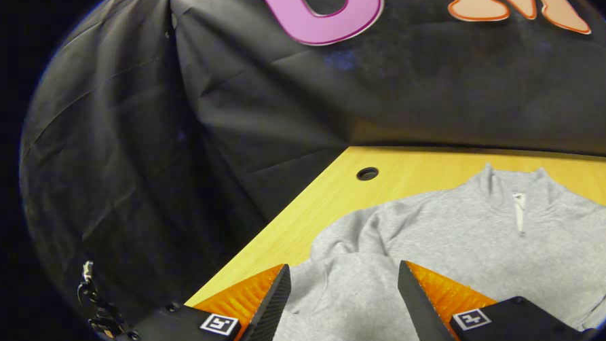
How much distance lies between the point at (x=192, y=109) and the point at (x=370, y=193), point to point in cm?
65.0 centimeters
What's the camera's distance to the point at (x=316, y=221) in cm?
40.3 centimeters
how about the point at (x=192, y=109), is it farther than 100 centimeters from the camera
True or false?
false
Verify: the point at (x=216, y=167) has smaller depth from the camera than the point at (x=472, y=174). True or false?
false
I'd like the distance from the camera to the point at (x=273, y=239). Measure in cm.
40.8 centimeters
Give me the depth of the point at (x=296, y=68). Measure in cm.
46.6 centimeters
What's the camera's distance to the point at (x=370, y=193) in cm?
41.1 centimeters
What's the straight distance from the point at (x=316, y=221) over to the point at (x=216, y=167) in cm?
47.3 centimeters
